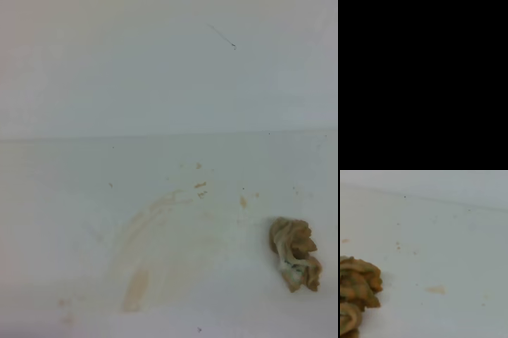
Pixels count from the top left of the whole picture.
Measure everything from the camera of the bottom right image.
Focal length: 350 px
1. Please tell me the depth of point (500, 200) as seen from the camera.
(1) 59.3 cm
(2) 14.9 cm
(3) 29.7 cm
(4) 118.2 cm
(1)
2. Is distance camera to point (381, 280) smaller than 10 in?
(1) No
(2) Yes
(1)
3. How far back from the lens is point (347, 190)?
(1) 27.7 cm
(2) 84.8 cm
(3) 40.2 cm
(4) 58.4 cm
(4)
